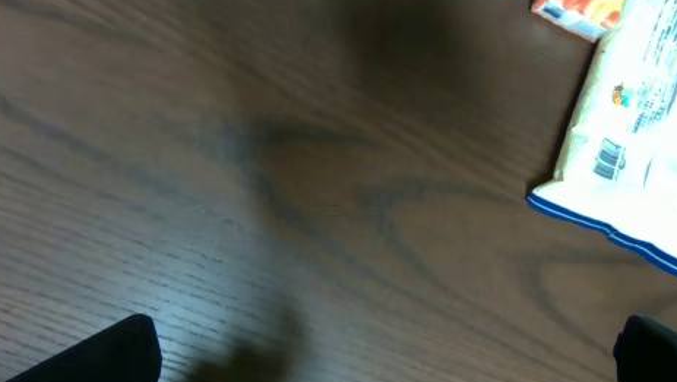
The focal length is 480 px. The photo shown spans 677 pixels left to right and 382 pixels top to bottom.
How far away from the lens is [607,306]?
31.2 cm

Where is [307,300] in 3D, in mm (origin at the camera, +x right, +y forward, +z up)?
(-17, 287, -65)

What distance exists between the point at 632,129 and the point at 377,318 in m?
0.199

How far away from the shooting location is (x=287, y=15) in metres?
0.290

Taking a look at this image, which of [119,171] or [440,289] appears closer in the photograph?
[119,171]

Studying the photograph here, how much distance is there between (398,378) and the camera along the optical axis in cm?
29.2

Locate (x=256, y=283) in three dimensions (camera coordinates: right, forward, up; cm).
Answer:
(-4.7, 28.3, -5.3)

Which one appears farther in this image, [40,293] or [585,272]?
[585,272]

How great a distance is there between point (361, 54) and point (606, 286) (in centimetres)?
22.8

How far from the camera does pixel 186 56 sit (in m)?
0.282

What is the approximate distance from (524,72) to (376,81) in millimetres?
103

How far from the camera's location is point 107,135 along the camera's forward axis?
27.5 cm

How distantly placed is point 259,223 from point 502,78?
182 mm

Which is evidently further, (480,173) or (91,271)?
(480,173)

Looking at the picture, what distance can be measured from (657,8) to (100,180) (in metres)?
0.357

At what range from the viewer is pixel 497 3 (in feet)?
1.010

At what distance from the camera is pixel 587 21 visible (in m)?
0.288

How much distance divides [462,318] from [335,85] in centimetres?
16.7

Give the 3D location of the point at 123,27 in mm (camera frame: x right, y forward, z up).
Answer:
(-121, 278, 93)

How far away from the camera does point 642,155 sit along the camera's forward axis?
0.279 m

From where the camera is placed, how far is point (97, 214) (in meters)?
0.274
